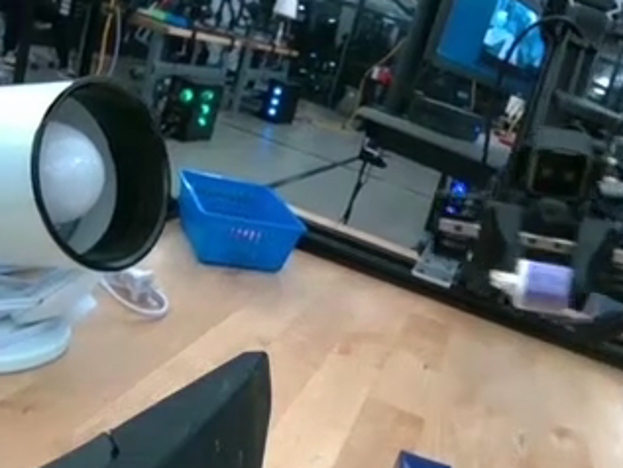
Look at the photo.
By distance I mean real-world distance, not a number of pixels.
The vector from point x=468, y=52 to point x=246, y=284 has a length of 76cm.
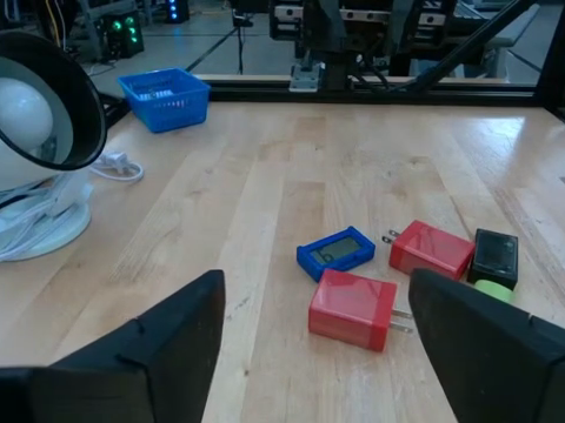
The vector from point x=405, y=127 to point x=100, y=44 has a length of 485cm.
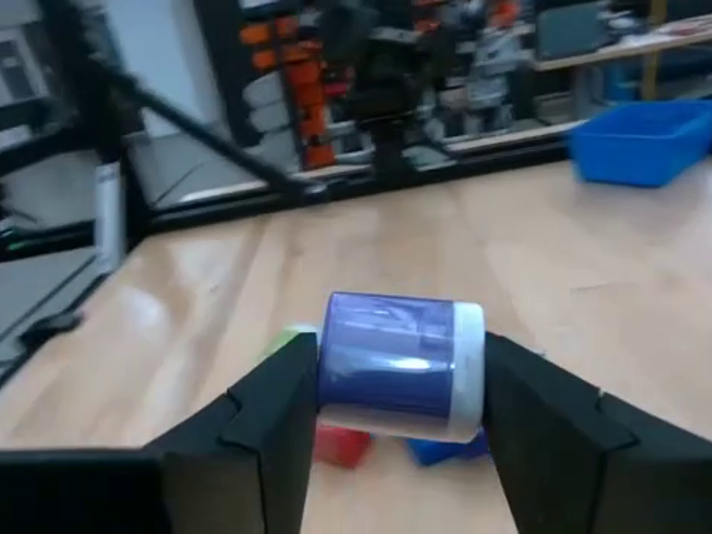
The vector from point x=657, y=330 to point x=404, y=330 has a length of 28cm.
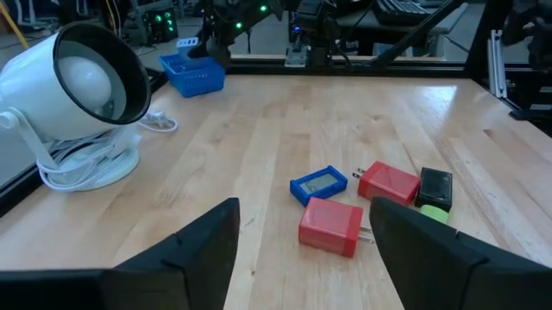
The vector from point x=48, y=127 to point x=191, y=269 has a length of 32cm.
